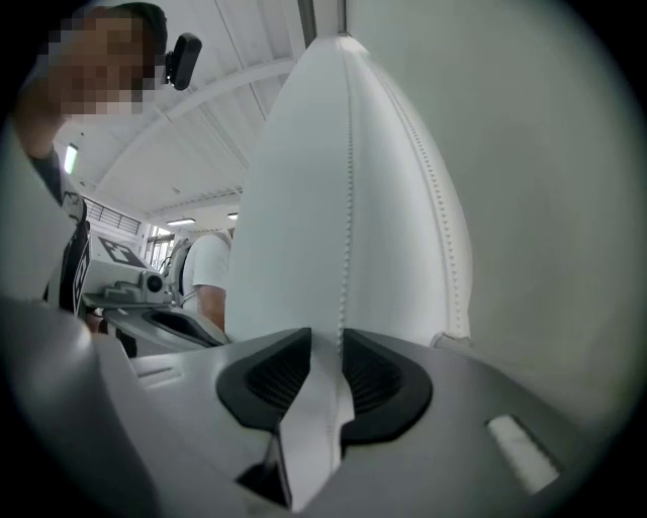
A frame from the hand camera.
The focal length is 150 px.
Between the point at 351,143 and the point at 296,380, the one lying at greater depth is the point at 351,143.
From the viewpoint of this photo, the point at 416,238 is 11.9 centimeters away.
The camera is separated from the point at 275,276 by 12.6 centimeters.
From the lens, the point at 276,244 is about 13.0 centimeters away.
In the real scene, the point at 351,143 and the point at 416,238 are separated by 11.8 centimeters, point to point.
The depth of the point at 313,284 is 12.2 centimeters.
